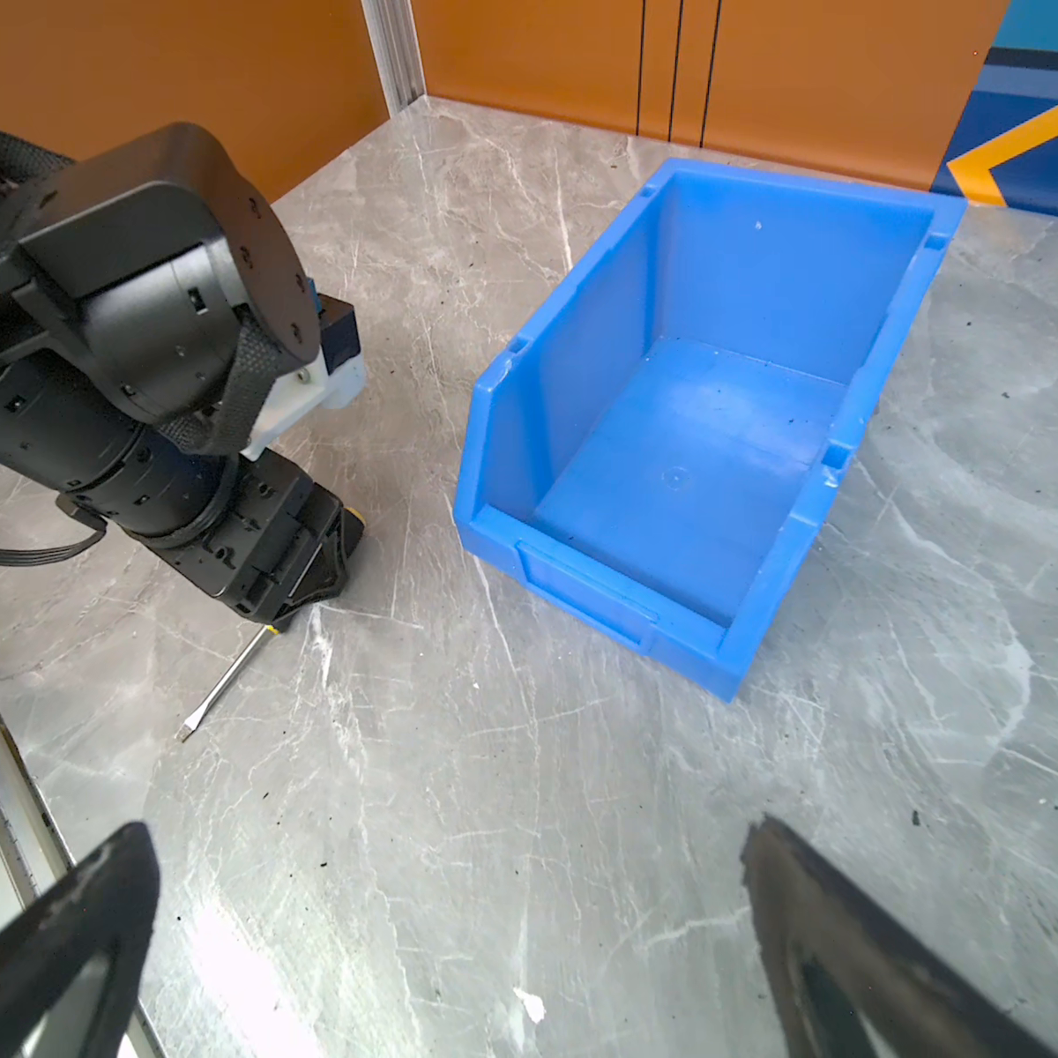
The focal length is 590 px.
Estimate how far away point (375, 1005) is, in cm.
25.0
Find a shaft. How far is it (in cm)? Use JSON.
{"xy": [228, 677], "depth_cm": 34.9}
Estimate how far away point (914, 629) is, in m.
0.289
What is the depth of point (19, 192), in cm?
17.5
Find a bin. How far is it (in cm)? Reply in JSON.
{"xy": [576, 367], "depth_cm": 33.9}
